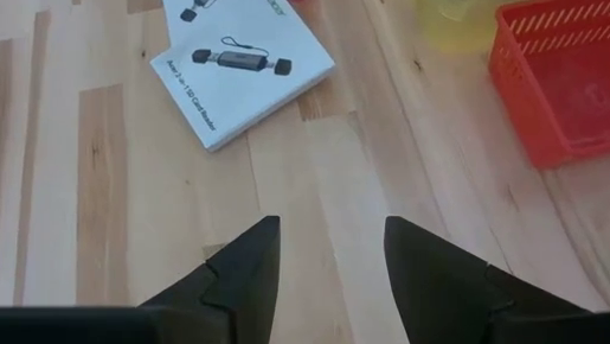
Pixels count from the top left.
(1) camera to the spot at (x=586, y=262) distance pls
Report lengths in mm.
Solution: In this image, the depth of the spot at (x=586, y=262) is roughly 254 millimetres.
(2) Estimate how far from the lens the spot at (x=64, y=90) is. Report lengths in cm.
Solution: In camera coordinates, the spot at (x=64, y=90) has a depth of 31.8 centimetres.
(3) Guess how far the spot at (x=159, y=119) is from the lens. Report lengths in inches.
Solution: The spot at (x=159, y=119) appears at a camera distance of 12.0 inches.
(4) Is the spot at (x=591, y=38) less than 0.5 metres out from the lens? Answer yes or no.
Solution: Yes
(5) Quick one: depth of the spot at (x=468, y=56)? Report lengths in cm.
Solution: In this image, the depth of the spot at (x=468, y=56) is roughly 31.3 centimetres.
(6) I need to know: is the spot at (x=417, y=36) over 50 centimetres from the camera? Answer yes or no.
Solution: No
